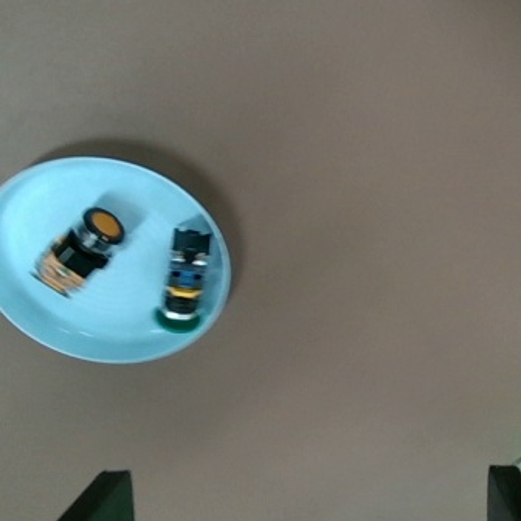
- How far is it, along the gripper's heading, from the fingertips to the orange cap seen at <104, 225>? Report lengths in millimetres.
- Approximately 282 millimetres.
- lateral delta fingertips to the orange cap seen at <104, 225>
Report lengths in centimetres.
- Close to 17.2 centimetres left.
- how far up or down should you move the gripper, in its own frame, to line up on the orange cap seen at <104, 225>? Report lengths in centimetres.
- You'd move 5.7 centimetres up.
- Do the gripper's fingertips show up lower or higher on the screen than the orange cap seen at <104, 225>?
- The gripper's fingertips are lower in the frame.
